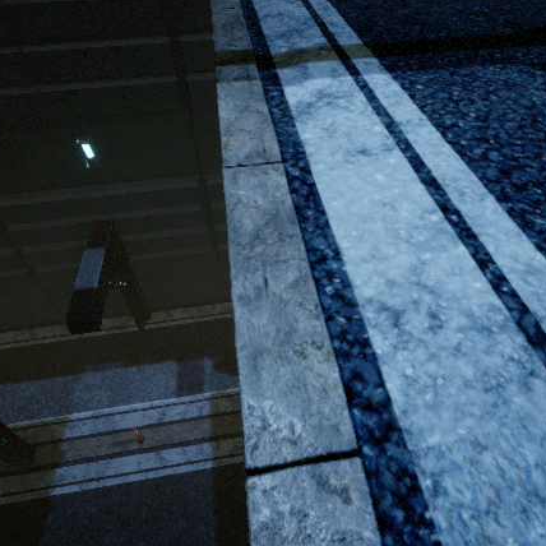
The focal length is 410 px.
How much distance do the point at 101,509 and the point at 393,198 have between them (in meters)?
13.4

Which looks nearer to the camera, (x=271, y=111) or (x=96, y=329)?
(x=271, y=111)

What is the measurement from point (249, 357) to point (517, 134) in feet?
5.84

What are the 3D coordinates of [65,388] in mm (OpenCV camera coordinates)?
(-6863, 3716, 14450)

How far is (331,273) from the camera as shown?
1463 millimetres

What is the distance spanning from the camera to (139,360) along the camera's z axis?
15.0m

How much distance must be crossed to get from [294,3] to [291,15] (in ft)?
1.29

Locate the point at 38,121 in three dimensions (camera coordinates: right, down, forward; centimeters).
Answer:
(-587, -384, 1004)

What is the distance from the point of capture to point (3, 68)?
8.79 meters

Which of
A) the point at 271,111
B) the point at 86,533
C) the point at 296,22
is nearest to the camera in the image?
the point at 271,111

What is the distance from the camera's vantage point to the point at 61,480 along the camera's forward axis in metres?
12.7

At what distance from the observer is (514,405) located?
1.12 metres

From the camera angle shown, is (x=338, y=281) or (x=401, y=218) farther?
(x=401, y=218)

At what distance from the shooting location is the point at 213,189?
39.6 feet

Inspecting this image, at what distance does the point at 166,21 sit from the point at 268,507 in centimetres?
992

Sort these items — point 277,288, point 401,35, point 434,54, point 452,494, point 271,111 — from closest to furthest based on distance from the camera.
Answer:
point 452,494 < point 277,288 < point 271,111 < point 434,54 < point 401,35

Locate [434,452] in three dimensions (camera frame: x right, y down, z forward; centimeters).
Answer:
(41, 44, 108)

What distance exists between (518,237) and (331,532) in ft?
3.90

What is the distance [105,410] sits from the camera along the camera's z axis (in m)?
13.9

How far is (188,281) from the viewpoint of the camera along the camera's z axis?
606 inches

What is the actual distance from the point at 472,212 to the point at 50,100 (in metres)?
10.7

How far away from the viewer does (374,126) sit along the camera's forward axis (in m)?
2.05
